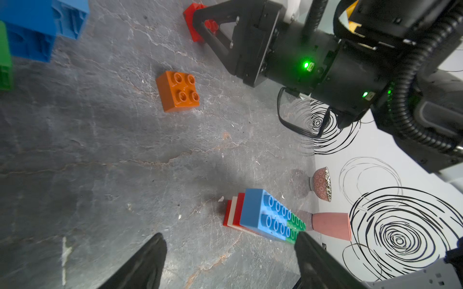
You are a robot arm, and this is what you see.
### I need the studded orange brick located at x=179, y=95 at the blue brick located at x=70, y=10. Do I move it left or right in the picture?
Left

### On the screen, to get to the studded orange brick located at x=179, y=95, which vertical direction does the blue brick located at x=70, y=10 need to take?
Down

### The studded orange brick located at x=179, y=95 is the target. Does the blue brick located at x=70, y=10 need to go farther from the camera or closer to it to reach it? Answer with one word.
Farther

